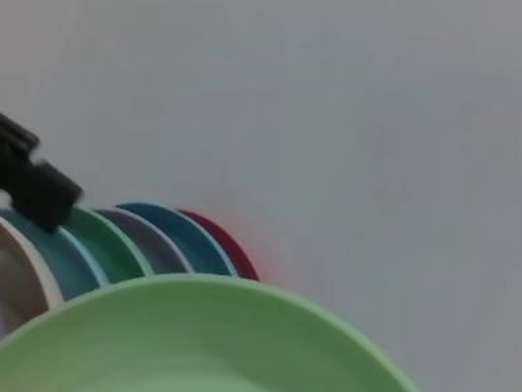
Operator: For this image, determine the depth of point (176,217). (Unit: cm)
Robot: Depth: 55.1 centimeters.
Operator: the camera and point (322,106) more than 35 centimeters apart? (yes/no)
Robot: yes
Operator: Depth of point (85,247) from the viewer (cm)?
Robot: Looks like 48.0 centimeters.
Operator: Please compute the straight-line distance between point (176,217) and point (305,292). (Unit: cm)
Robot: My estimate is 10.0 centimeters.
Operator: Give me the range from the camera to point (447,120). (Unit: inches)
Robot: 19.6 inches.
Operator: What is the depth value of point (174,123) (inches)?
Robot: 24.2 inches, roughly.
